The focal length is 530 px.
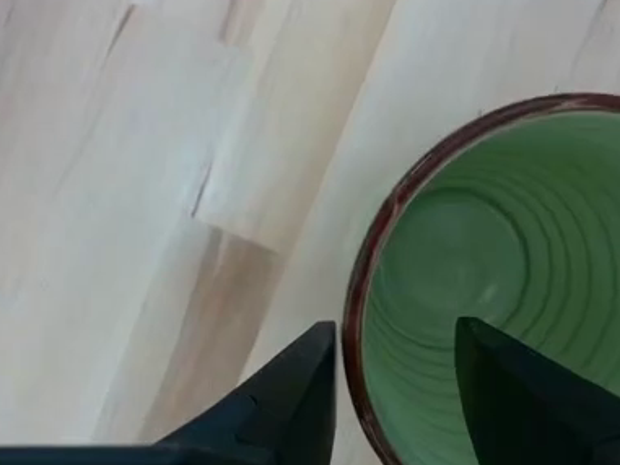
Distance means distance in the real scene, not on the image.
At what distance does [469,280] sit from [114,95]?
14.4 centimetres

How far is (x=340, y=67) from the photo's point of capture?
7.62 inches

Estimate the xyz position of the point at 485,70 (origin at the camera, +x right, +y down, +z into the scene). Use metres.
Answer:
(0.065, -0.060, 0.194)

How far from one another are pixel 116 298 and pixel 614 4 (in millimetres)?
216

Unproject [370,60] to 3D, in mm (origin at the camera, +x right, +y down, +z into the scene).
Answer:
(22, -63, 194)

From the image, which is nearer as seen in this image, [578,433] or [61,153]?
[578,433]

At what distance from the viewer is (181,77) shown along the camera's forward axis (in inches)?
7.64

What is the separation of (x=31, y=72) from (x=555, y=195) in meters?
0.181

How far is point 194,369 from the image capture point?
20.0cm

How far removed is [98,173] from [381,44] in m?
0.113

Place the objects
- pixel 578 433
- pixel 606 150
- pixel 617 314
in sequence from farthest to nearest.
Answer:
pixel 617 314 > pixel 606 150 > pixel 578 433

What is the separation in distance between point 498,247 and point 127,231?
0.441 ft

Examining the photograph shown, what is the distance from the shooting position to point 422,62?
7.62 inches

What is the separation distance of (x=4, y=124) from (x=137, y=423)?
4.69 inches

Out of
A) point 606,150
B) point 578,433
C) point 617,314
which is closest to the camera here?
point 578,433

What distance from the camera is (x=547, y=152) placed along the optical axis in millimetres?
128

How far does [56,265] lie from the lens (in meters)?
0.198

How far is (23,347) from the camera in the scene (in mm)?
200

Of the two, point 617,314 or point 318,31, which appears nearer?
point 617,314

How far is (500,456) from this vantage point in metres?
0.080

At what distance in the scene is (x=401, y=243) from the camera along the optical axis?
188mm

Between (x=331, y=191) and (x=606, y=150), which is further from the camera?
(x=331, y=191)

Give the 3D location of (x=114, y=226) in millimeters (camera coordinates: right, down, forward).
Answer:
(-71, -2, 197)
